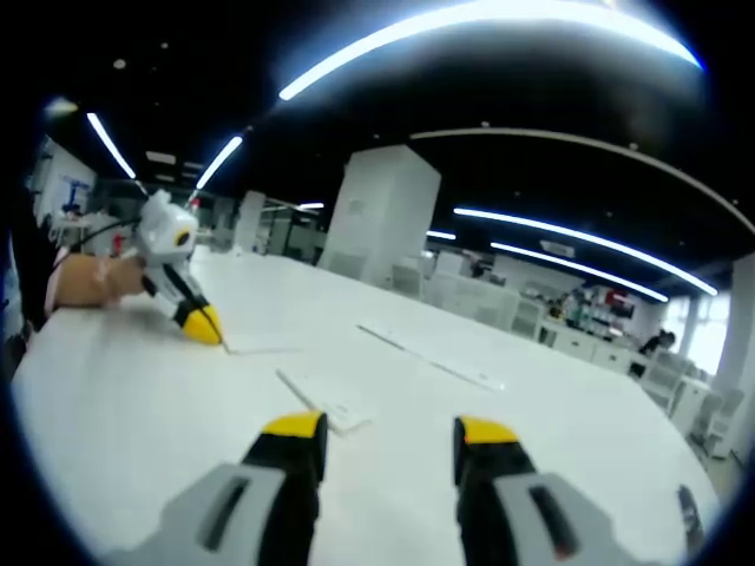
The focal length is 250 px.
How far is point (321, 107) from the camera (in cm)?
235.5
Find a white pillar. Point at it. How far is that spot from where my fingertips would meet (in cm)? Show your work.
Where the fingertips would meet: at (405, 399), depth ≈ 12.8 cm
White pillar: at (389, 189), depth ≈ 292.8 cm
Forward = object depth - fingertip depth = 292.8 - 12.8 = 280.0 cm
Right of the fingertips ≈ 4.6 cm
Down from the fingertips ≈ -143.9 cm
Straight-line distance = √(forward² + right² + down²) = √(280.0² + 4.6² + (-143.9)²) = 314.8 cm
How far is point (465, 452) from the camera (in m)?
0.077
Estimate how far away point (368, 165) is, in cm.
316.4
